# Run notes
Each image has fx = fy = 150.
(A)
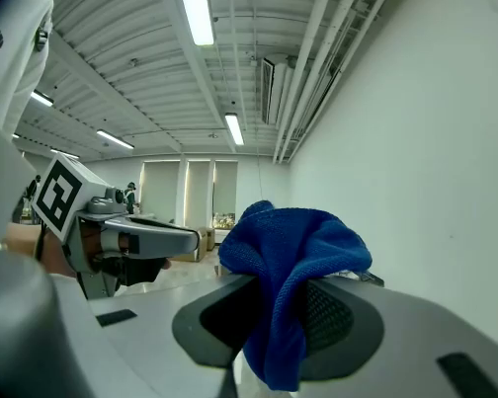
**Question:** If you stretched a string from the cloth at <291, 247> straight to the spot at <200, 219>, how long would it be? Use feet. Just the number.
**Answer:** 15.3

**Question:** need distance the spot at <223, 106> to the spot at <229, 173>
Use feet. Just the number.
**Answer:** 7.4

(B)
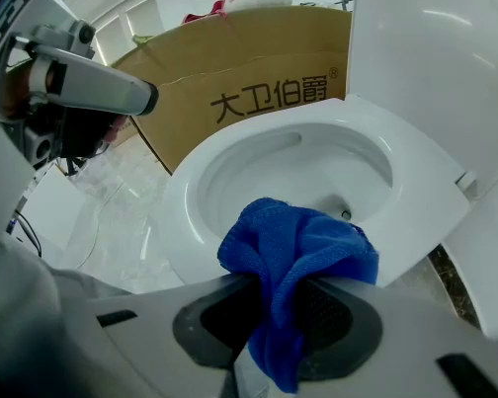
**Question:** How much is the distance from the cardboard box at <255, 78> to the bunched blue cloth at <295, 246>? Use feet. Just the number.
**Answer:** 1.4

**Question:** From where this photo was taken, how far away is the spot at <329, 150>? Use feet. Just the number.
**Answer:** 1.1

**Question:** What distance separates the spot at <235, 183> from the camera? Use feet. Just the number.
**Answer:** 1.1

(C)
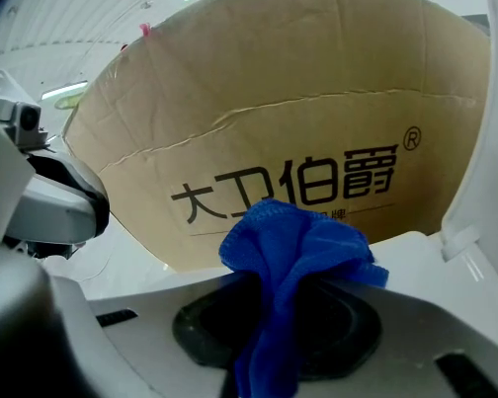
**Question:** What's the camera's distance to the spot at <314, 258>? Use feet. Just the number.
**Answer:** 0.3

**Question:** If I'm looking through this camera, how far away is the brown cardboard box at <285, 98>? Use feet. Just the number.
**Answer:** 0.4

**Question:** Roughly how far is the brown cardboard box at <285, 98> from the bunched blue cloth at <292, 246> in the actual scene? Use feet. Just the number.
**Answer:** 0.5

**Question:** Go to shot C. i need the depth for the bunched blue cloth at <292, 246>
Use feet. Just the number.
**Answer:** 0.3

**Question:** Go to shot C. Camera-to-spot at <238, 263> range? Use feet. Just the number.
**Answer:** 0.3

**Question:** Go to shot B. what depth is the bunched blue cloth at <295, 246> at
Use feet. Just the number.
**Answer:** 0.3

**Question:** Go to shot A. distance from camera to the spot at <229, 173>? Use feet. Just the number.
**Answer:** 15.0

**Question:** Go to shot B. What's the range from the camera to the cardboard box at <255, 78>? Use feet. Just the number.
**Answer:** 1.1

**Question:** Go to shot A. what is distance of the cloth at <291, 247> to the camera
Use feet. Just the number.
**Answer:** 0.3

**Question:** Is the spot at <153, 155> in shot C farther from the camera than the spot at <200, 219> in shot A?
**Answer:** No

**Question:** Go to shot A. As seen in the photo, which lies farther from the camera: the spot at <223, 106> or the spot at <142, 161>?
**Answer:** spot at <142, 161>

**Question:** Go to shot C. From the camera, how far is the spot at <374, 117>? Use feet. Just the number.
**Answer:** 0.4

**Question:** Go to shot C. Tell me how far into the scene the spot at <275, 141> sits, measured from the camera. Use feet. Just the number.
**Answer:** 0.5

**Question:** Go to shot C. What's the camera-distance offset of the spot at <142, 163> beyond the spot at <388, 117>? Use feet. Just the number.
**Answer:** 0.3

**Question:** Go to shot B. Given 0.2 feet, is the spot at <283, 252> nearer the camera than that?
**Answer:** No

